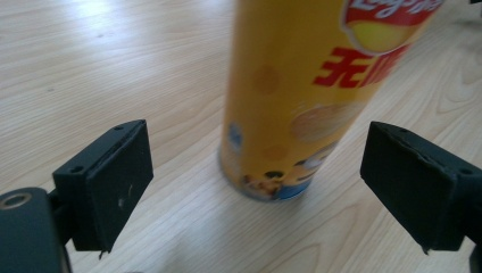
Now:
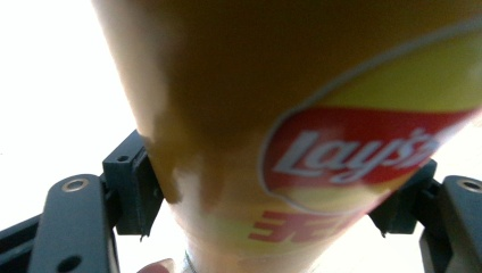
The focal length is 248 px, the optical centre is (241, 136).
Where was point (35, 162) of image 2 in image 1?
[78, 99]
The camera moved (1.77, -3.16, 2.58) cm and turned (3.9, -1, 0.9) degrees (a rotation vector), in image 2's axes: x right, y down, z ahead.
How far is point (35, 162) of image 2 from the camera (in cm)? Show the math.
Match in image 1: (78, 99)
Lens distortion: small
Corrected for the turn = (78, 99) rotated by (-3.9, 1, -0.9) degrees = (85, 119)
Disparity in x = 85 − 35 = 50 px
Pixels from centre = 85 − 241 = -156 px
Depth = (focal length × move right − pixels from centre × move ahead) / disparity = (248 × 1.77 − (-156) × 2.58) / 50 = (438.96 − (-402.48)) / 50 = 841.44 / 50 = 16.8 cm
